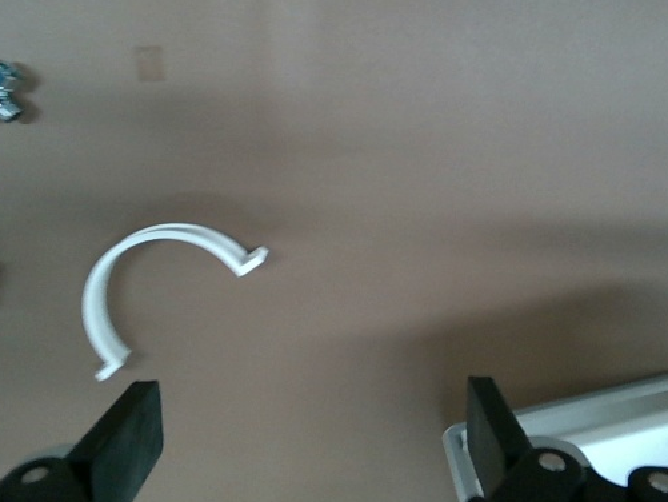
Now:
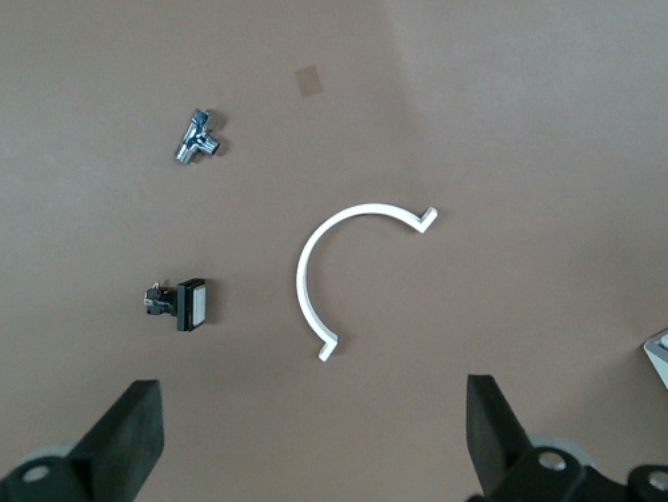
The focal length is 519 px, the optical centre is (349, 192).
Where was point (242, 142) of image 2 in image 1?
[52, 113]
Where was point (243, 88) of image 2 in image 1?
[65, 49]
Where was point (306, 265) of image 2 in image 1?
[103, 273]
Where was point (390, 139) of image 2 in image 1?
[233, 159]
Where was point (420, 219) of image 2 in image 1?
[245, 259]
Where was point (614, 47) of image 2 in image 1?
[515, 126]
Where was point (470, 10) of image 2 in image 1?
[366, 34]
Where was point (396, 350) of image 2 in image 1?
[189, 381]
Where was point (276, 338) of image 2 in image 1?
[57, 340]
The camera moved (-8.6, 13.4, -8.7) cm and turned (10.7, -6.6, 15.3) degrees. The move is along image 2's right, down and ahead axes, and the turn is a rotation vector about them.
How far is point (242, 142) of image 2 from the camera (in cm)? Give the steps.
In image 1: (52, 113)
Lens distortion: small
With the camera's turn undone = (52, 113) rotated by (-10.7, 6.6, -15.3) degrees = (129, 280)
Parallax in y = 280 - 142 = 138 px
Pixels from centre = 280 - 192 = 88 px
Depth = (focal length · move down - pixels from centre · move ahead) / parallax = (519 · 13.4 - 88 · (-8.7)) / 138 = (6954.6 - (-765.6)) / 138 = 7720.2 / 138 = 55.9 cm
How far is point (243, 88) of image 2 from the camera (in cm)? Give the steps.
In image 1: (65, 49)
Lens distortion: small
With the camera's turn undone = (65, 49) rotated by (-10.7, 6.6, -15.3) degrees = (130, 219)
Parallax in y = 219 - 88 = 131 px
Pixels from centre = 219 - 192 = 27 px
Depth = (focal length · move down - pixels from centre · move ahead) / parallax = (519 · 13.4 - 27 · (-8.7)) / 131 = (6954.6 - (-234.9)) / 131 = 7189.5 / 131 = 54.9 cm
